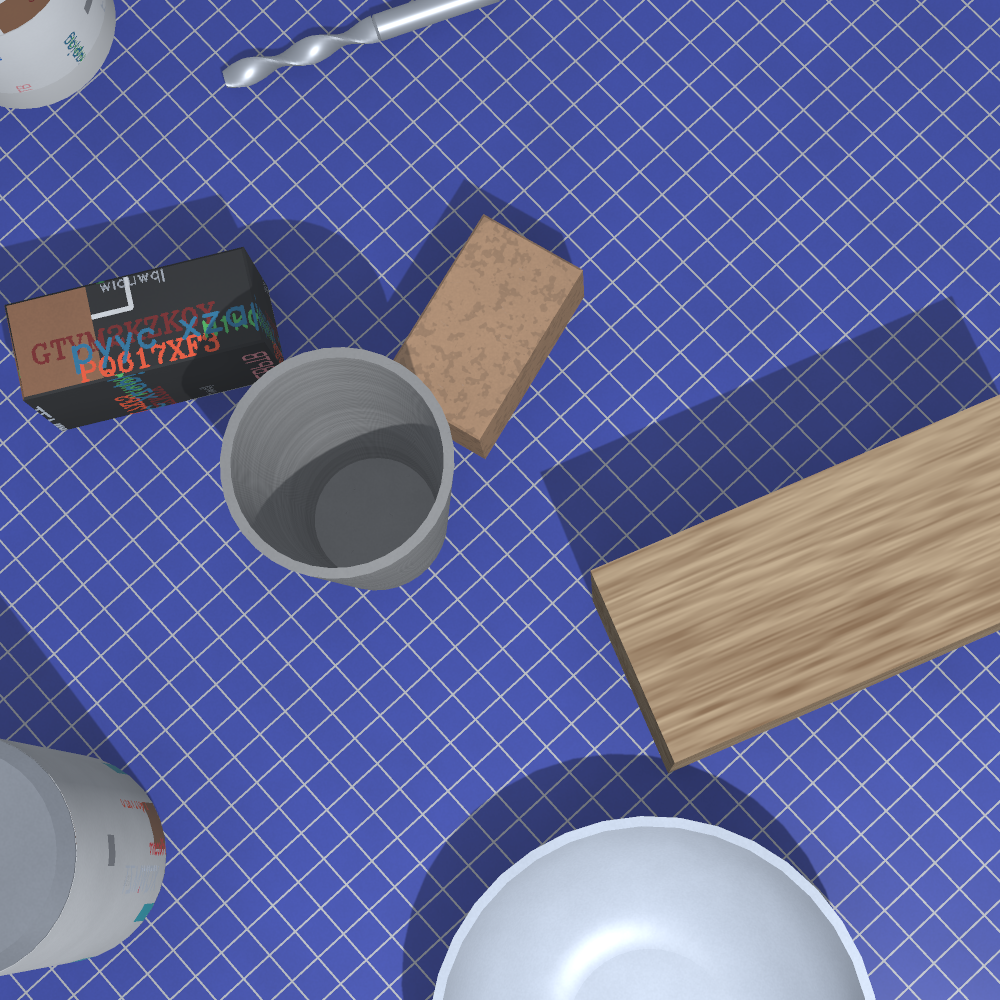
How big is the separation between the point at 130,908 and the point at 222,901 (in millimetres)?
42

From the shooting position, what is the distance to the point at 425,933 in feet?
2.16

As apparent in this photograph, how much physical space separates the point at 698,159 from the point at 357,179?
0.381 ft

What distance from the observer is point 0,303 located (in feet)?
2.30

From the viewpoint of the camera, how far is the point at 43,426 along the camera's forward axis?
694mm

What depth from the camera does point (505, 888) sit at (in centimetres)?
62.1

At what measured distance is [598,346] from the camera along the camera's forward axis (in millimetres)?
689

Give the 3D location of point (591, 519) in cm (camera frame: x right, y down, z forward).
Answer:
(3.0, 0.6, 67.9)

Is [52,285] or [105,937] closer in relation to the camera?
[105,937]

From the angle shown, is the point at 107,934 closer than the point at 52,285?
Yes

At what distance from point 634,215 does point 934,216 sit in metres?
0.10

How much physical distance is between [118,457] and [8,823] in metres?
0.17

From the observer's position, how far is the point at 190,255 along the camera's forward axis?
702 mm

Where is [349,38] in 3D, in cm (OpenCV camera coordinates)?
(-5.1, -15.7, 70.3)

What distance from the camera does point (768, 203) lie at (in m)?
0.69

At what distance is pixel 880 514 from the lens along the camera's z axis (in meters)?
0.60

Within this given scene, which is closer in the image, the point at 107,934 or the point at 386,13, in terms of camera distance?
the point at 107,934
